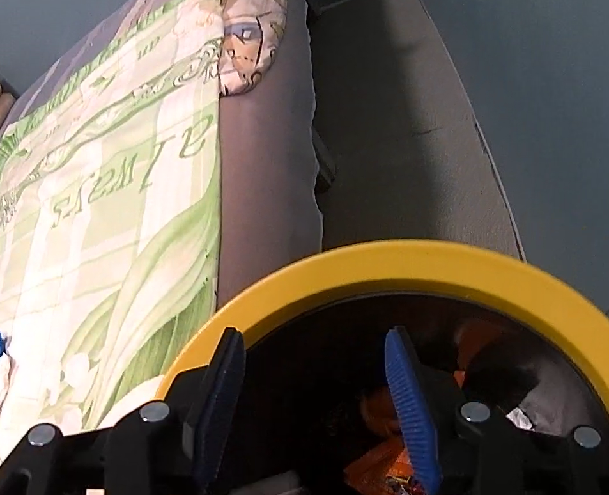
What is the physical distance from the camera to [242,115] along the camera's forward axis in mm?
472

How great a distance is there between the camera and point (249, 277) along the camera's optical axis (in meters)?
0.371

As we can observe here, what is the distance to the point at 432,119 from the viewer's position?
91.5 cm

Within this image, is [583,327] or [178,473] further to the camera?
[583,327]

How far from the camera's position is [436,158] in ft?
2.814

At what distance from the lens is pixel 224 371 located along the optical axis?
9.5 cm

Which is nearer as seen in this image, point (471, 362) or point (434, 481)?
point (434, 481)

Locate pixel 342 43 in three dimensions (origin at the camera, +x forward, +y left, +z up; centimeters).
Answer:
(124.3, -13.1, 71.3)

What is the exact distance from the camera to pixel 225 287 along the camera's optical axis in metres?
0.347

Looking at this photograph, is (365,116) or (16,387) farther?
(365,116)

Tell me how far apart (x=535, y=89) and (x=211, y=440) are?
43.6cm

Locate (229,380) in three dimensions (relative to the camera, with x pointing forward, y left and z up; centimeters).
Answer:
(9.6, 2.0, -3.4)

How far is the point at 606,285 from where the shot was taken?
0.874 ft

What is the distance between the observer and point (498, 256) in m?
0.160

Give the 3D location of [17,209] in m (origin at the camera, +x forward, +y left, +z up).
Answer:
(0.684, 0.624, 0.077)

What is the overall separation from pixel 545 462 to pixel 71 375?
1.440ft

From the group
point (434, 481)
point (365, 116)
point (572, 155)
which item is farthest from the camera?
point (365, 116)

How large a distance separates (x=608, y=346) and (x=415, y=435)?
10.9 centimetres

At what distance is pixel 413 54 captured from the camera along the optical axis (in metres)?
1.062

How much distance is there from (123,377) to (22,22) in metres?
2.012

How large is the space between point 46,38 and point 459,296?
2.147 meters

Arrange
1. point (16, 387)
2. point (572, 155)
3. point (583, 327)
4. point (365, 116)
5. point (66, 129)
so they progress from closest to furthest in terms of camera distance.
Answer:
point (583, 327), point (572, 155), point (16, 387), point (66, 129), point (365, 116)

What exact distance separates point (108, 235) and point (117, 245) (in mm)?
35
